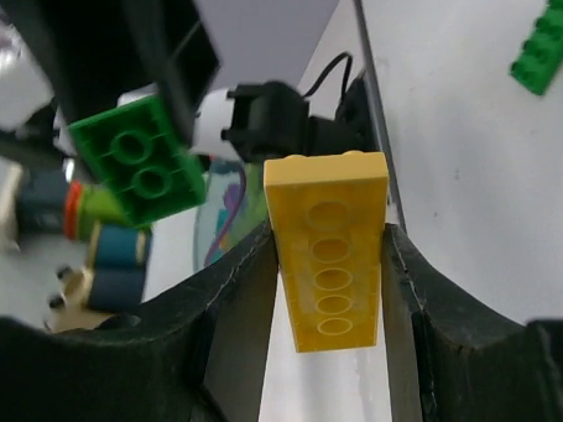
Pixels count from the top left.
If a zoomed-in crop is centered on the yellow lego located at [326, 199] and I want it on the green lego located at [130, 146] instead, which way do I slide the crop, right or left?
left
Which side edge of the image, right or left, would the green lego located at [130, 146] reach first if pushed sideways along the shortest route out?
left
